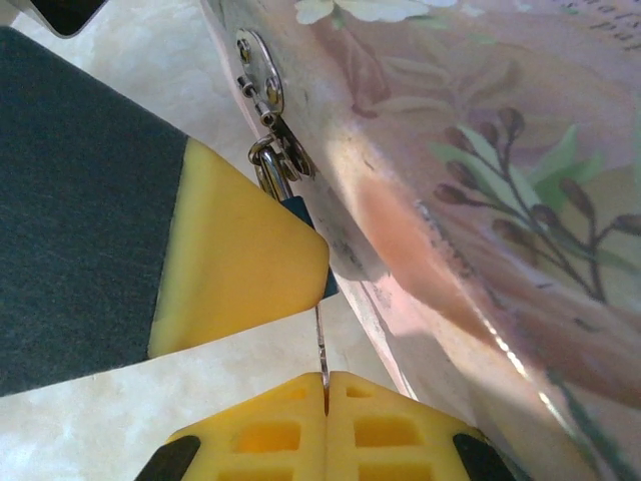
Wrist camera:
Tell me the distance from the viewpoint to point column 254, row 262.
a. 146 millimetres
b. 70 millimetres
b. 70 millimetres
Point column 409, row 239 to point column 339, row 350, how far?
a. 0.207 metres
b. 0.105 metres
b. 0.105 metres
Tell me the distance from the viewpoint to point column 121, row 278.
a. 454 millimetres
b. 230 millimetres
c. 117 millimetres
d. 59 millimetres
d. 59 millimetres
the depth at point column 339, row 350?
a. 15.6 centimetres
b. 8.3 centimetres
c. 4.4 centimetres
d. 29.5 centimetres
a. 15.6 centimetres
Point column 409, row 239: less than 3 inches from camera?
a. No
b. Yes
b. Yes
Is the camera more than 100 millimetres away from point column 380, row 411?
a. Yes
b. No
b. No
